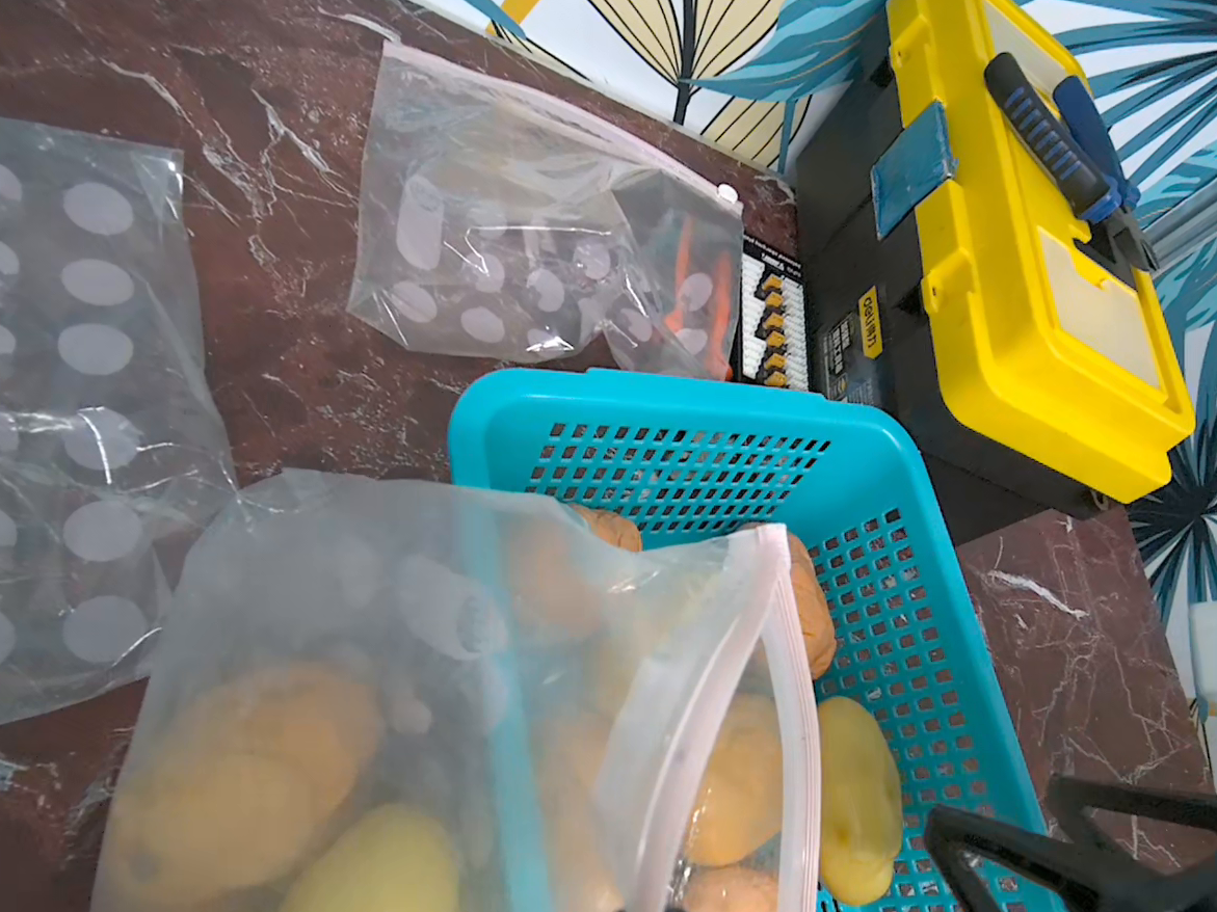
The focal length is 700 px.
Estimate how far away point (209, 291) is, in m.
0.34
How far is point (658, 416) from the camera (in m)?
0.31
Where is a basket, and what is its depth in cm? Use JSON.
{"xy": [700, 458], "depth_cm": 34.8}
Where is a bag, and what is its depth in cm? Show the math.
Position in the image: (541, 234)
Edge pixels: (360, 193), (741, 231)
Apparent span = √((741 - 360)² + (231 - 193)²) = 383 px
True span ≈ 25.7 cm
Depth = focal length × true span / apparent span = 700 × 25.7 / 383 = 47.0 cm
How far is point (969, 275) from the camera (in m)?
0.39
